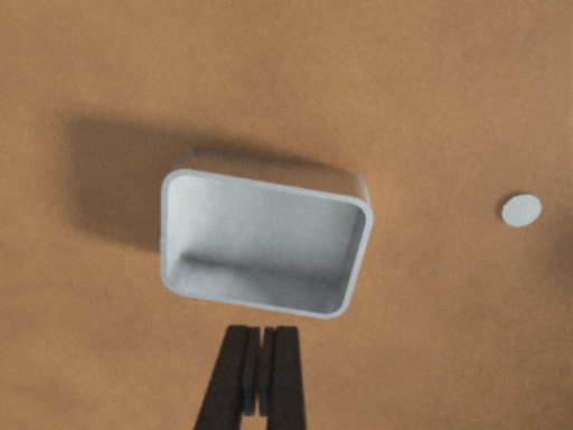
Prompt: Please tell me the depth of the tray @ (x=263, y=232) as seen from the camera. In millimetres, please. Answer in JSON.
Response: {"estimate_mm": 246}

Prompt: Quick one: point (x=362, y=147) or point (x=546, y=394), which is farther out from the camera? Answer in JSON.
Response: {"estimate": "point (x=546, y=394)"}

Prompt: how about the coin @ (x=520, y=209), is it farther than 400 millimeters from the camera
Answer in JSON.
Response: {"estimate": false}

Prompt: I'm checking: point (x=410, y=261) further than 180 millimeters from the camera? Answer in JSON.
Response: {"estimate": true}

Prompt: From the camera's point of view, how much farther is point (x=431, y=268) than point (x=439, y=40) in millimetres? Answer in JSON.
Response: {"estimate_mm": 60}

